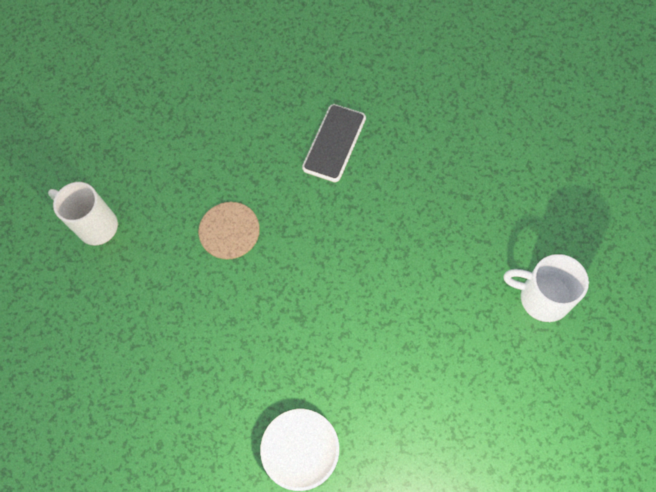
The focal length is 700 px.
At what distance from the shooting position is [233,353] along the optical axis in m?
1.103

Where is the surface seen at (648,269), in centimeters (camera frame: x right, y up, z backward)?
(51.1, -3.7, -112.0)

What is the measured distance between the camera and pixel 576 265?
1040mm

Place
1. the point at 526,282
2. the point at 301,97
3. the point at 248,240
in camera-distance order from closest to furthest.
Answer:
the point at 526,282 < the point at 248,240 < the point at 301,97

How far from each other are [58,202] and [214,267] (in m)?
0.266

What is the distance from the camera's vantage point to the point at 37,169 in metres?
1.241

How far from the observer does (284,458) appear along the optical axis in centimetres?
103.8

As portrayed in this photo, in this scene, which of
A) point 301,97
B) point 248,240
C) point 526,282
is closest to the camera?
point 526,282

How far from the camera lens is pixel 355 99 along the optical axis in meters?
1.261

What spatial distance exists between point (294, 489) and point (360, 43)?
79.3cm

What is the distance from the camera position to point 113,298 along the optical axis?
1.146m

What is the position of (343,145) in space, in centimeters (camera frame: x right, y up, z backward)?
(2.8, 17.5, -121.9)

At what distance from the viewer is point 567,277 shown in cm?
109.2

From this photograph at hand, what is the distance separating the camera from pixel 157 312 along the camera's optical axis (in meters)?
1.134

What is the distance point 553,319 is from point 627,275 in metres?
0.150

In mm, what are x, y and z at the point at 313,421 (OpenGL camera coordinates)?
(-21, -261, -1045)

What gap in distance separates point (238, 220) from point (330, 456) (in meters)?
0.412

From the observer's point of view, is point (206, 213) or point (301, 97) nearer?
point (206, 213)

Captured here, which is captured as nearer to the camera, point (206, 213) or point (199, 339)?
point (199, 339)

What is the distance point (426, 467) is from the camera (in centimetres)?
102.7

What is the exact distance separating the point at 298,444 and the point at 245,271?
29.0cm

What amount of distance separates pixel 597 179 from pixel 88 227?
2.764 ft
